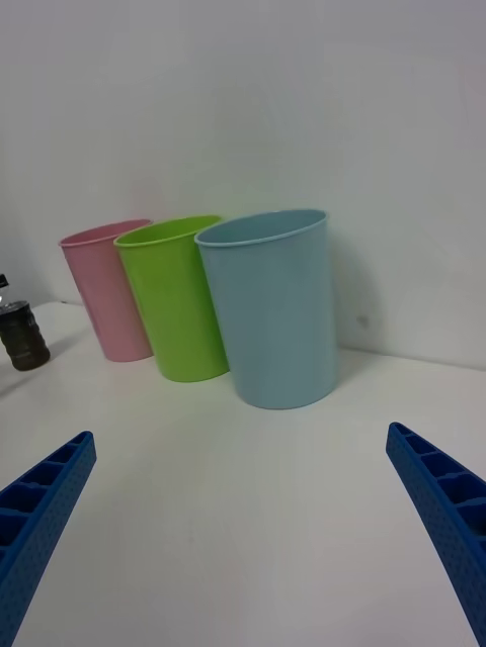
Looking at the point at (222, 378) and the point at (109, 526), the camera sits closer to the point at (109, 526).
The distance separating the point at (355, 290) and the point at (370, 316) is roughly 4.4 centimetres.
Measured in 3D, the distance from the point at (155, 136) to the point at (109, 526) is 57.1 centimetres.
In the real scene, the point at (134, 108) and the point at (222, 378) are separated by 46.5 centimetres, point to point.
